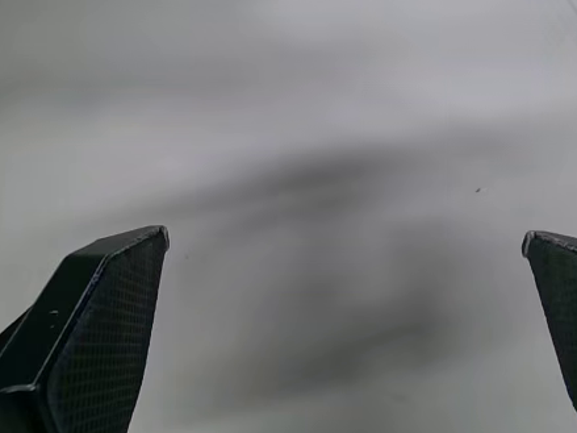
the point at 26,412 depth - 5.7 centimeters
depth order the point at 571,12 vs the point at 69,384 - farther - The point at 571,12
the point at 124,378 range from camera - 7.8 centimeters
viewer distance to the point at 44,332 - 6.2 centimeters
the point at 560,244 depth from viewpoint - 9.2 centimeters
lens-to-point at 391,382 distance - 16.0 centimeters
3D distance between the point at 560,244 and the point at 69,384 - 8.2 centimeters
